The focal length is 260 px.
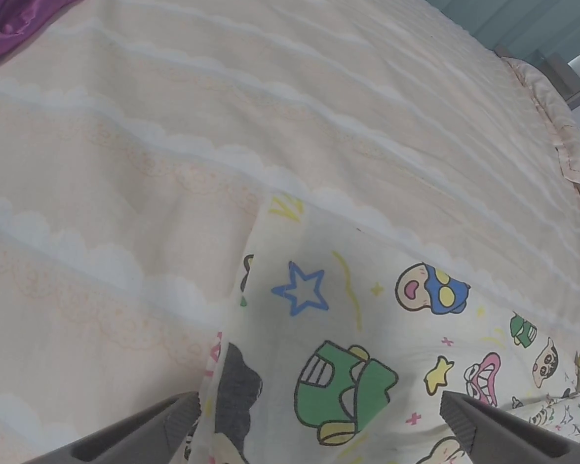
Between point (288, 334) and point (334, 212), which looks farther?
point (334, 212)

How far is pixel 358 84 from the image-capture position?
0.215 m

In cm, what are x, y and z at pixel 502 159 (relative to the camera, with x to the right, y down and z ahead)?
(28.4, -11.1, 27.7)

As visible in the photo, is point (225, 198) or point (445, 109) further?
point (445, 109)

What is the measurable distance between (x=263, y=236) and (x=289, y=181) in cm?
4.0

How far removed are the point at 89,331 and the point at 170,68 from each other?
0.556 feet

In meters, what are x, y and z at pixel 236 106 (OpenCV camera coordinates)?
(-0.035, -0.081, 0.159)

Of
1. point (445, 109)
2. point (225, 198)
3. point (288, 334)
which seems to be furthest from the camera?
point (445, 109)

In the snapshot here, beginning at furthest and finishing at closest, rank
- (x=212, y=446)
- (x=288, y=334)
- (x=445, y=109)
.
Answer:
(x=445, y=109)
(x=288, y=334)
(x=212, y=446)

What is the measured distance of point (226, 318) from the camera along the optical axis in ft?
0.345

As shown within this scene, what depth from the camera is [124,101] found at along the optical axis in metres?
0.137

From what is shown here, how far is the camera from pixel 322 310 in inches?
4.58

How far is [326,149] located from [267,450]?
0.546 feet

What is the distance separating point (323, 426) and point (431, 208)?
0.541 feet

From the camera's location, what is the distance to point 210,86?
16.1 cm

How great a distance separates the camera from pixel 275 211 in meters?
0.127

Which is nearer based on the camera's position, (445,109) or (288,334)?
(288,334)

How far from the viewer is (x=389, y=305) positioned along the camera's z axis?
0.129 meters

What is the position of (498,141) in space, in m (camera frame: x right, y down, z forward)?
(0.296, -0.144, 0.296)

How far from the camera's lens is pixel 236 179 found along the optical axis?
136mm

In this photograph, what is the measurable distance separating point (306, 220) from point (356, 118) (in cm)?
11.2

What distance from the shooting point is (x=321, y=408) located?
0.093 metres

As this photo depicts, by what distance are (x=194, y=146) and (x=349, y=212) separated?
9.4cm
